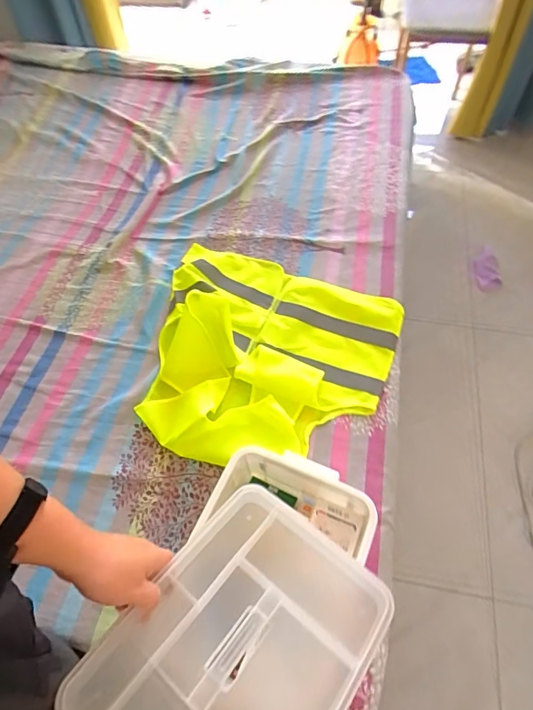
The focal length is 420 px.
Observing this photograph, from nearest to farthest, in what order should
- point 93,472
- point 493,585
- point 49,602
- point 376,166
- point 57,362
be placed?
point 49,602
point 93,472
point 57,362
point 493,585
point 376,166

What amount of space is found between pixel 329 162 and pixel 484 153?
978 millimetres

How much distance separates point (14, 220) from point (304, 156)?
2.747 ft

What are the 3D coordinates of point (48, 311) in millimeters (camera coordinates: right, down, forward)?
(-514, -102, 987)

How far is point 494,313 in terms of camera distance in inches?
57.38

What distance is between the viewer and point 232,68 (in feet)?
4.673

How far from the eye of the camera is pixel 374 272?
3.352 ft

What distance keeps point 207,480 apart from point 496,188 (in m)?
1.603

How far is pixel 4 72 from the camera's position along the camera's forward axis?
4.798 feet

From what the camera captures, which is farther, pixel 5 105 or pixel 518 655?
pixel 5 105

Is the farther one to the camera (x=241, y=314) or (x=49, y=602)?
(x=241, y=314)

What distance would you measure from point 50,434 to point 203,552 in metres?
0.492

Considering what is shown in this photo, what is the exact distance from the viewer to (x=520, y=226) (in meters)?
1.579

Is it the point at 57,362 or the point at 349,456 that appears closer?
the point at 349,456

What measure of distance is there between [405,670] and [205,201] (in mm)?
1241

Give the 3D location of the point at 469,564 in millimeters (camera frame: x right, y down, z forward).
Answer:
(482, 497, 995)

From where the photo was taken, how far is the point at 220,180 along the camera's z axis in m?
1.176

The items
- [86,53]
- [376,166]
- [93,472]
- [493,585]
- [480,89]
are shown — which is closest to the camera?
[93,472]

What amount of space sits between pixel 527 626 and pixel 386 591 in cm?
80.1

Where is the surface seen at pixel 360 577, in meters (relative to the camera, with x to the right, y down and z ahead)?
(0.102, 0.242, 0.455)

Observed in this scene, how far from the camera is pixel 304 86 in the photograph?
4.717 feet

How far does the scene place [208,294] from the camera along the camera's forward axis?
88.4 cm

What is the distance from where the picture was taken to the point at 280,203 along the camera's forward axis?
3.738 ft
